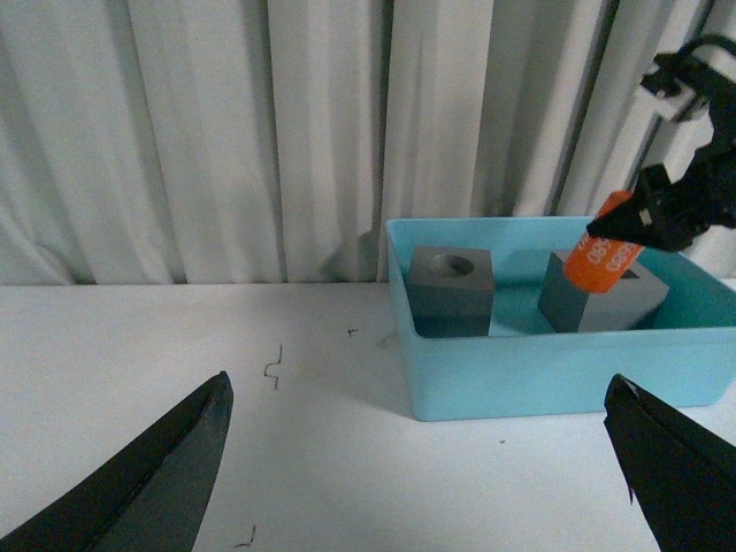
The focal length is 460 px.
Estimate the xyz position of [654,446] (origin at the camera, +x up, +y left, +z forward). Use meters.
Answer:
(-0.030, -0.053, 0.084)

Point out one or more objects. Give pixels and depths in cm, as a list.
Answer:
- box [541,373]: 39.3 cm

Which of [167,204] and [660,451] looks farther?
[167,204]

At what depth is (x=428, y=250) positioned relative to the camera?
0.532m

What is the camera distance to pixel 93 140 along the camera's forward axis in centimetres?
50.4

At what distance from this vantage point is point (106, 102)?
0.488 metres

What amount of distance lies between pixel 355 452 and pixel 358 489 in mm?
36

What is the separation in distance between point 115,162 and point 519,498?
1.761ft

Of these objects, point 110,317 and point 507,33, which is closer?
point 507,33

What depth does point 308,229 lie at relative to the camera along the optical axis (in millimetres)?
580

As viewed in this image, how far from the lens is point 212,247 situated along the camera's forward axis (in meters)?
0.598

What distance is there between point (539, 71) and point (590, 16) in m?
0.066

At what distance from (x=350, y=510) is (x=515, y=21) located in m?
0.493

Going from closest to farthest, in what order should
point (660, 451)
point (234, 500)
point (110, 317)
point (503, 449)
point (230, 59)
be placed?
1. point (660, 451)
2. point (234, 500)
3. point (503, 449)
4. point (230, 59)
5. point (110, 317)

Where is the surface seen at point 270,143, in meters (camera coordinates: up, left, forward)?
(0.162, 0.112, 0.531)

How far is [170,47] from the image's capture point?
1.505 ft

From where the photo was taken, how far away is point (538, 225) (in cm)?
57.8

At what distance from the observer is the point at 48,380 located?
1.555ft
